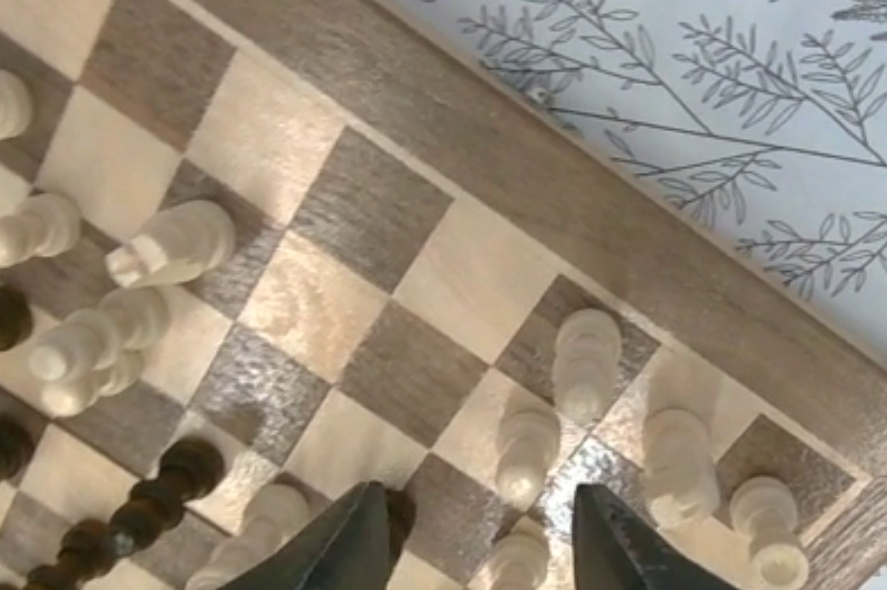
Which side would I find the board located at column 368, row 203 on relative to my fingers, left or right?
left
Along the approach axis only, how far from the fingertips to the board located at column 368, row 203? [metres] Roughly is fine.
0.09 metres
